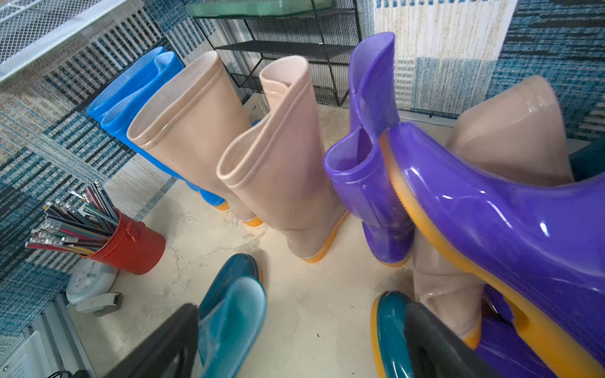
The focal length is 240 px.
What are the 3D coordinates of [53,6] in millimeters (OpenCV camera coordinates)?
(-428, -293, 399)

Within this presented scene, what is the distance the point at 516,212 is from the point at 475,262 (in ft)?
0.14

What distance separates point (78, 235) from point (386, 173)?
509 mm

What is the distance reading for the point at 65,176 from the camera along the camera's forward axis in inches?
19.87

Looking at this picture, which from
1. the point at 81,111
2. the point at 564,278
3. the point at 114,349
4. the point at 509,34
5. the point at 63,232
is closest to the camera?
the point at 564,278

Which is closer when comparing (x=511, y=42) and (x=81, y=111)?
(x=511, y=42)

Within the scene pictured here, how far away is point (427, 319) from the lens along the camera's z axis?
3.28 inches

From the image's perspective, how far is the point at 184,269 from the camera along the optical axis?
19.28 inches

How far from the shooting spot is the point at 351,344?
33.8 centimetres

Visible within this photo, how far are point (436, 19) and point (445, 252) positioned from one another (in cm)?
39.8

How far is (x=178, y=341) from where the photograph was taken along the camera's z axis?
8.1 centimetres

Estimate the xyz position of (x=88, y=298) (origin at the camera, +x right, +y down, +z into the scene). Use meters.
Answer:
(-0.443, 0.210, 0.490)

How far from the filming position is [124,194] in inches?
23.80

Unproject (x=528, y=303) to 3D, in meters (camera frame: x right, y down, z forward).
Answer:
(0.166, 0.078, 0.174)

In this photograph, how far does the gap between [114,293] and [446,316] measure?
0.58 meters

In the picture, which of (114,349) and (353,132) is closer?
(353,132)

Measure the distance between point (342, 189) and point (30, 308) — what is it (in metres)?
0.76

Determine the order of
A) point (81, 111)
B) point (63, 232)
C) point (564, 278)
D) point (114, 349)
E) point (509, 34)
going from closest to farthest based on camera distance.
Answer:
point (564, 278)
point (509, 34)
point (63, 232)
point (114, 349)
point (81, 111)

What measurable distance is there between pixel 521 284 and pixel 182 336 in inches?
8.74

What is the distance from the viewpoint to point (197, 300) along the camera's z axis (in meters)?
0.44

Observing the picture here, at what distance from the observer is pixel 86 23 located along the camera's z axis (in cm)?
40.0

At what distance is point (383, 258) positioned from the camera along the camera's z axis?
0.36 meters
